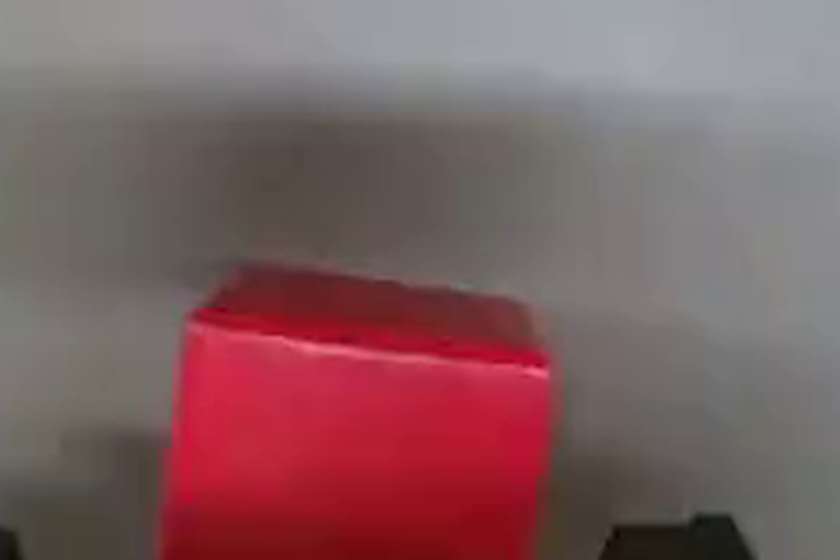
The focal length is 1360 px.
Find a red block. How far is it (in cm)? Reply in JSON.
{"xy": [362, 446], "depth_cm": 17.5}
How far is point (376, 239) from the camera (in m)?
0.221
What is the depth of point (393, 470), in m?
0.175
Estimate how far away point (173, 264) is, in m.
0.222
